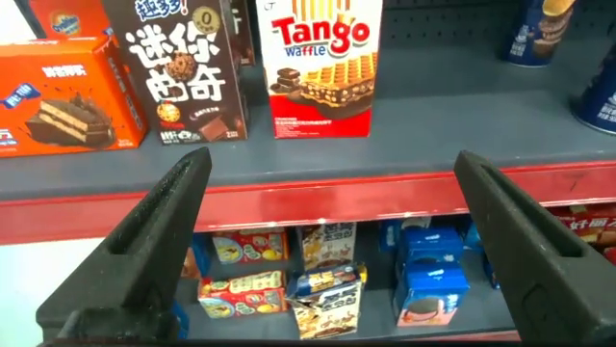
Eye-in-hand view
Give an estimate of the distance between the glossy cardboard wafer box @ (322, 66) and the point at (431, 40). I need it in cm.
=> 32.1
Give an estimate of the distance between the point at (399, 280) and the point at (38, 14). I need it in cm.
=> 66.1
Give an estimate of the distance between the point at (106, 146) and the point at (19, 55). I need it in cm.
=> 9.6
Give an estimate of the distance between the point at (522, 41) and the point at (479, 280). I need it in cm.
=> 46.0
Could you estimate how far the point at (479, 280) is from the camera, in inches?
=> 25.4
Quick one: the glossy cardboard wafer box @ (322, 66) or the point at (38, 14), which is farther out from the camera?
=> point at (38, 14)
